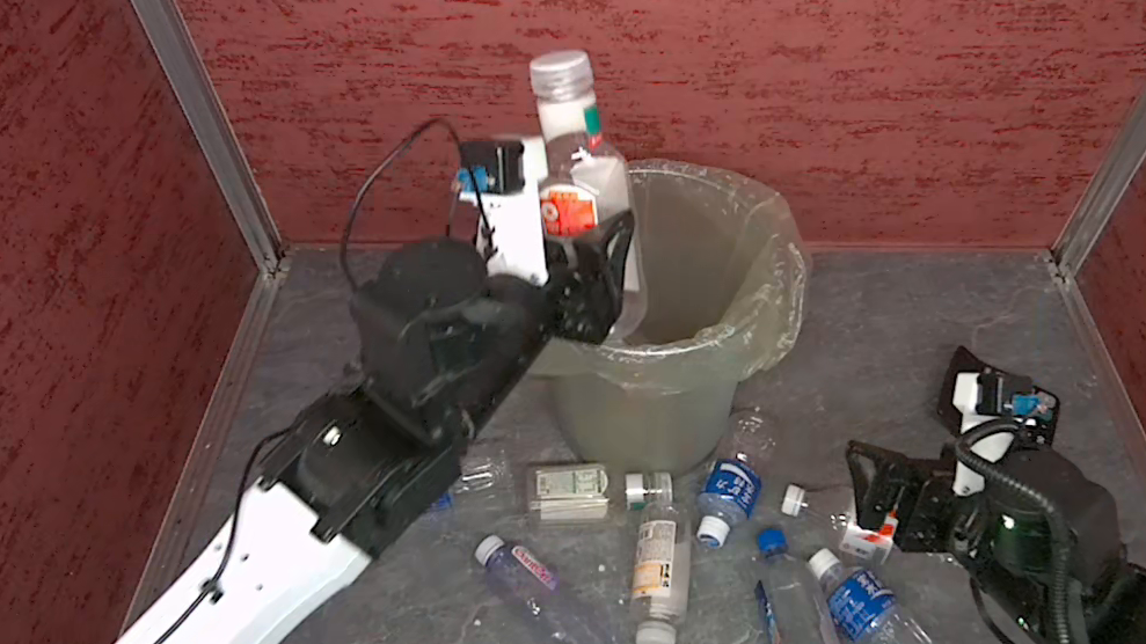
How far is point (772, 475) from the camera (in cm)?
99.8
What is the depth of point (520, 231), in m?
0.515
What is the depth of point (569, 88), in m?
0.557
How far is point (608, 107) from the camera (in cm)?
107.1
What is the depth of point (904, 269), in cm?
121.7
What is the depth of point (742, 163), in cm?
113.8
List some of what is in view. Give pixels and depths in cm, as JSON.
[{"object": "purple Ganten bottle", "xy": [528, 583], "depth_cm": 87.1}]
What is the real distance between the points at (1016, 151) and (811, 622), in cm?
68.6
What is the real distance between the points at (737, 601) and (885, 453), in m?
0.350
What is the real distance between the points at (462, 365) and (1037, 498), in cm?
32.8
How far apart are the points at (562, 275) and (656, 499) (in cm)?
47.7
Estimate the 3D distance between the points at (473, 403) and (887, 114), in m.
0.794
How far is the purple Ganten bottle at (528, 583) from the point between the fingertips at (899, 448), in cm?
40.3
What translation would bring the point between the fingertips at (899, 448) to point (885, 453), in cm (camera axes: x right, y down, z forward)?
-3.8, -0.9, -8.5
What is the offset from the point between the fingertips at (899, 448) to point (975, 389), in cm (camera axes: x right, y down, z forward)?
2.4, -5.8, -10.1
